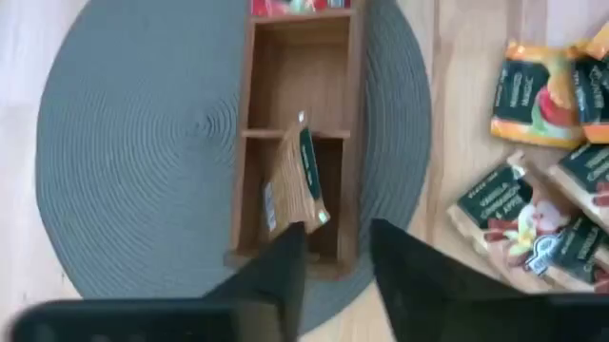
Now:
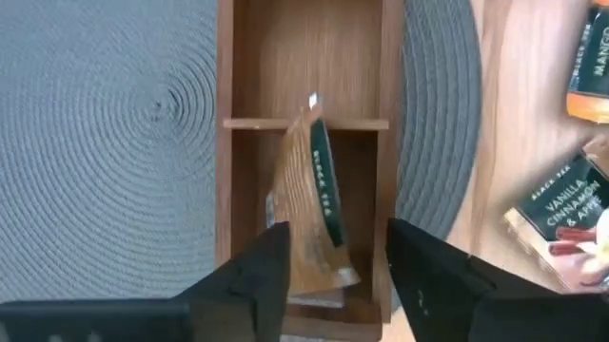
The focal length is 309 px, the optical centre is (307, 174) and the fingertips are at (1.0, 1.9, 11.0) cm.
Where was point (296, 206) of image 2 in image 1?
[288, 189]
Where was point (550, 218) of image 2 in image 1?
[483, 212]
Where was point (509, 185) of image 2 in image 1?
[454, 187]
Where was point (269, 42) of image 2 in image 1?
[278, 77]
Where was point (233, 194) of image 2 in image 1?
[245, 182]
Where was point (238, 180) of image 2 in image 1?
[248, 176]
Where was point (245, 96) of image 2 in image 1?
[257, 114]
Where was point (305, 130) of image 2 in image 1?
[296, 137]
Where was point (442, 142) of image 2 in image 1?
[403, 154]
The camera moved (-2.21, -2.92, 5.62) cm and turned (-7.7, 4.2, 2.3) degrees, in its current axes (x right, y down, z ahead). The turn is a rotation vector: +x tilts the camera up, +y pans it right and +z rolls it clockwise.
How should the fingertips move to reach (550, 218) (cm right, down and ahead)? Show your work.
In image 1: (483, 212)
Lens distortion: small
Corrected for the turn = (483, 212) rotated by (7.7, -4.2, -2.3) degrees = (454, 163)
Parallax in x = 454 − 550 = -96 px
Pixels from centre = 454 − 307 = 147 px
Depth = (focal length × move right − pixels from centre × move ahead) ÷ parallax = (309 × (-2.21) − 147 × 5.62) ÷ (-96) = (-682.89 − 826.14) ÷ (-96) = -1509.03 ÷ (-96) = 15.7 cm
Right of the camera ≈ 12.5 cm
Down from the camera ≈ 2.2 cm
From the fingertips = (right, down, depth) − fingertips = (12.5, 2.2, 15.7) − (1.0, 1.9, 11.0) = (11.5, 0.3, 4.7) cm
Between the fingers? no
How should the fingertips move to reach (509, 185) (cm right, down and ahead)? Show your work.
In image 1: (454, 187)
Lens distortion: small
Corrected for the turn = (454, 187) rotated by (7.7, -4.2, -2.3) degrees = (427, 140)
Parallax in x = 427 − 509 = -82 px
Pixels from centre = 427 − 307 = 120 px
Depth = (focal length × move right − pixels from centre × move ahead) ÷ parallax = (309 × (-2.21) − 120 × 5.62) ÷ (-82) = (-682.89 − 674.4) ÷ (-82) = -1357.29 ÷ (-82) = 16.6 cm
Right of the camera = (x − centre x) × depth ÷ focal length = (509 − 307) × 16.6 ÷ 309 = 10.9 cm
Down from the camera = (y − centre y) × depth ÷ focal length = (185 − 174) × 16.6 ÷ 309 = 0.6 cm
From the fingertips = (right, down, depth) − fingertips = (10.9, 0.6, 16.6) − (1.0, 1.9, 11.0) = (9.9, -1.3, 5.6) cm
Between the fingers? no
